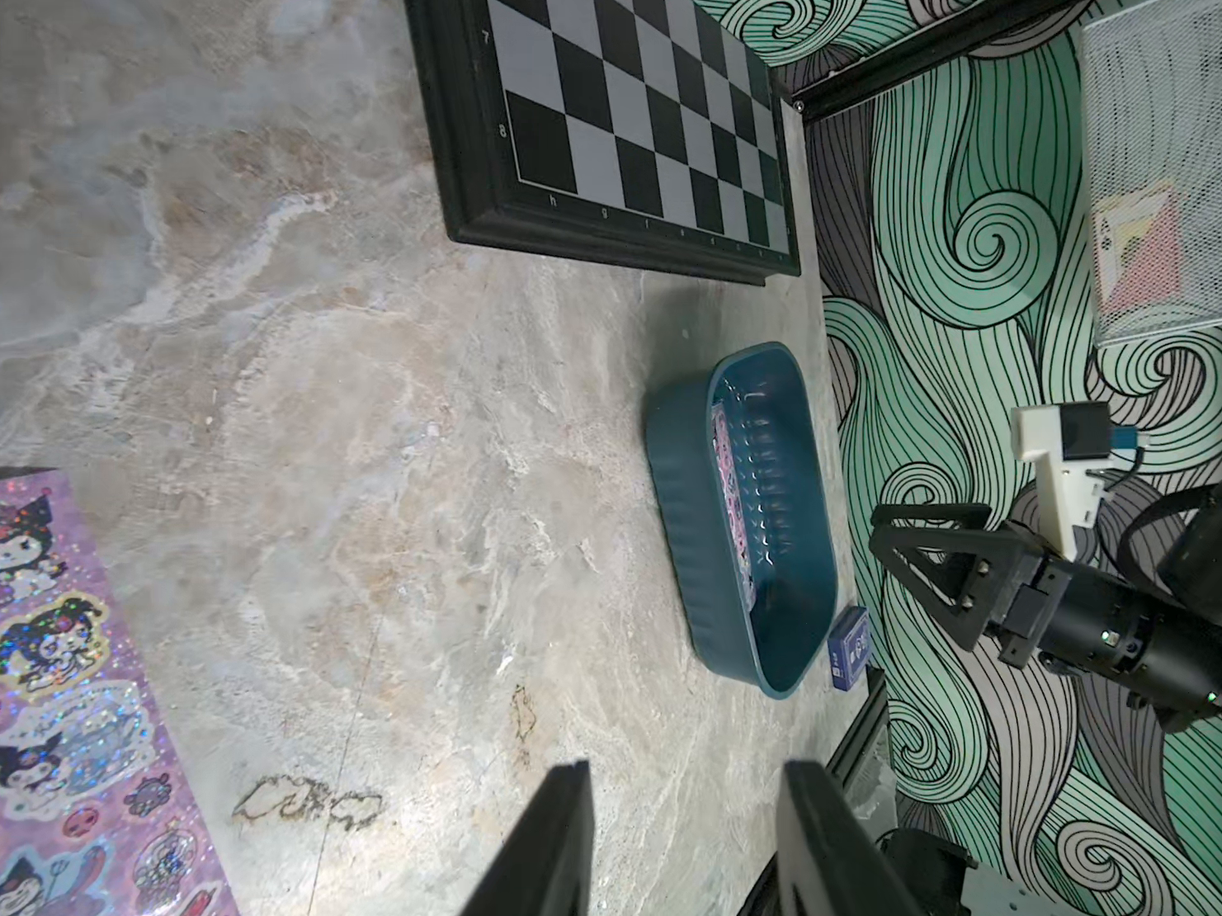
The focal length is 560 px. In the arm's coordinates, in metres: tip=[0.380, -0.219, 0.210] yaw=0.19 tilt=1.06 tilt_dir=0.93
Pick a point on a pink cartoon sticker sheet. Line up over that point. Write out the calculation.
Pink cartoon sticker sheet: pixel (62, 856)
Where the gripper would land: (273, 665)
Offset right in the picture: about -0.050 m
Offset up in the picture: about -0.047 m
Picture right, in the arm's axes = (cos(yaw), sin(yaw)) = (cos(0.19), sin(0.19)) = (0.982, 0.189)
Picture up, in the arm's axes = (-sin(yaw), cos(yaw)) = (-0.189, 0.982)
Move = offset right * picture right + offset up * picture up = -0.050 * (0.982, 0.189) + (-0.047) * (-0.189, 0.982) = (-0.040, -0.056) m
Target = tip + move = (0.380, -0.219) + (-0.040, -0.056) = (0.340, -0.275) m
Distance to move = sqrt((-0.040)^2 + (-0.056)^2) = 0.069 m
Already lined up (within 0.02 m)? 0.069 >= 0.02, so no
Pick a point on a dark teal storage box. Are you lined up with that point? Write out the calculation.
Dark teal storage box: pixel (755, 399)
Where the gripper would land: (273, 665)
Offset right in the picture: about 0.340 m
Offset up in the picture: about 0.171 m
Picture right, in the arm's axes = (cos(yaw), sin(yaw)) = (cos(0.19), sin(0.19)) = (0.982, 0.189)
Picture up, in the arm's axes = (-sin(yaw), cos(yaw)) = (-0.189, 0.982)
Move = offset right * picture right + offset up * picture up = 0.340 * (0.982, 0.189) + 0.171 * (-0.189, 0.982) = (0.302, 0.232) m
Target = tip + move = (0.380, -0.219) + (0.302, 0.232) = (0.682, 0.013) m
Distance to move = sqrt(0.302^2 + 0.232^2) = 0.381 m
Lined up (within 0.02 m)? 0.381 >= 0.02, so no
